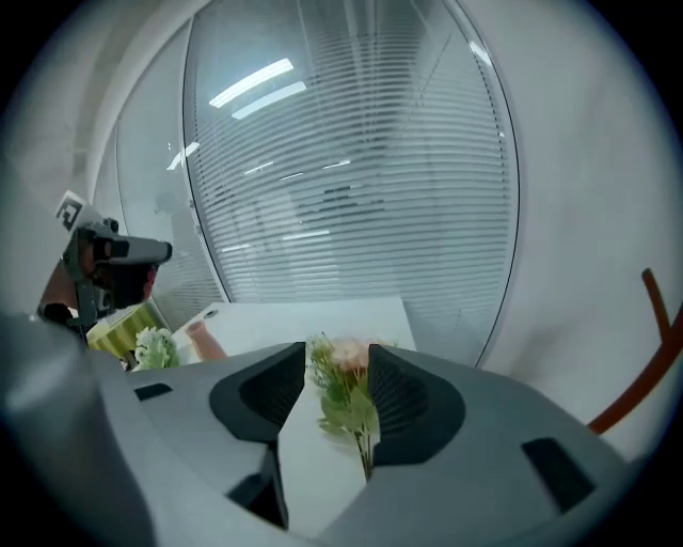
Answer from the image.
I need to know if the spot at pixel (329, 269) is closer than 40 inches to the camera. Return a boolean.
True
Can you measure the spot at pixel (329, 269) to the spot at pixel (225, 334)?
15.6 inches
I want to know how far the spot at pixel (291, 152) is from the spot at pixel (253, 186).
6.4 inches
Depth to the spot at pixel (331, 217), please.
17.2 inches
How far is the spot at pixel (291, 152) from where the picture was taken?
15.1 inches
